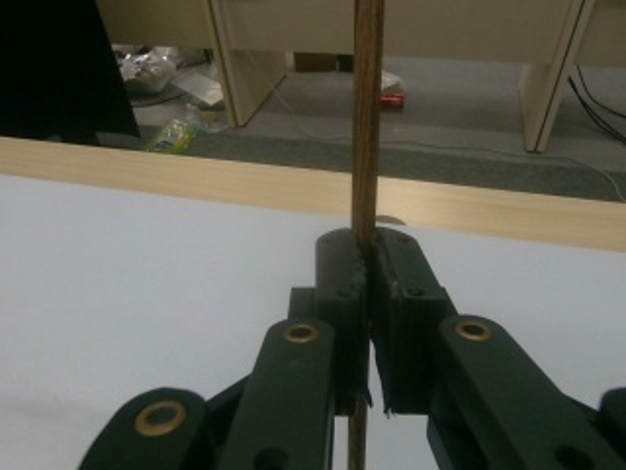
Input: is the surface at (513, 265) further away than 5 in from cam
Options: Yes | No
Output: Yes
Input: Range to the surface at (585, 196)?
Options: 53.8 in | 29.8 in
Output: 53.8 in
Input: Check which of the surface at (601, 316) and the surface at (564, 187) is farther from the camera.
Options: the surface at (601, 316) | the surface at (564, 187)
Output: the surface at (564, 187)
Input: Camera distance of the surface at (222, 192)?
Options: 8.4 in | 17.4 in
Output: 17.4 in
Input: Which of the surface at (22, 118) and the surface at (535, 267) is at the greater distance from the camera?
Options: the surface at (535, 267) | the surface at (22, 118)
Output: the surface at (22, 118)
